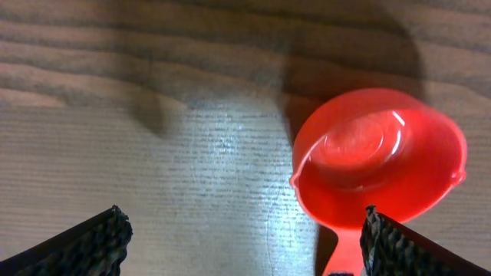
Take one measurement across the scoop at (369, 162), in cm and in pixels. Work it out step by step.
Actual span ≈ 6.2 cm
Edge pixels: (311, 216), (430, 108)
Apparent span = √((430 - 311)² + (216 - 108)²) = 161 px
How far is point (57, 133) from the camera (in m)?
0.127
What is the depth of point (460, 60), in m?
0.108
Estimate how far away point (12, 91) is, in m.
0.118
